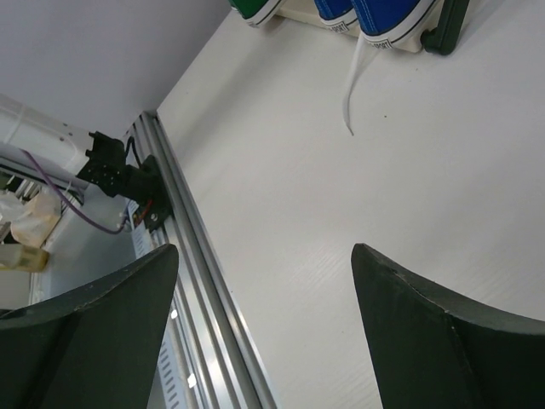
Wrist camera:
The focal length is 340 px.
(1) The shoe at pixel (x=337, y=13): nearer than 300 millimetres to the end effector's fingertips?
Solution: no
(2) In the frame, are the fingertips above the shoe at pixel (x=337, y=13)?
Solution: no
